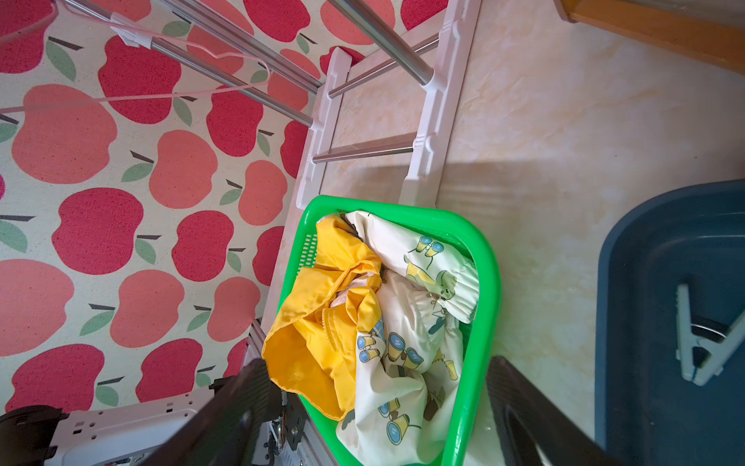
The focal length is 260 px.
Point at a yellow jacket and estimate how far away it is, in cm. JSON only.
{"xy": [309, 353], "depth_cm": 40.4}
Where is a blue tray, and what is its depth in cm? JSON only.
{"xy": [666, 421], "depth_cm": 18.2}
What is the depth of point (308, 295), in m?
0.38
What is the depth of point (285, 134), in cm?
82.7
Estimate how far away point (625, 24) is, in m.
0.23
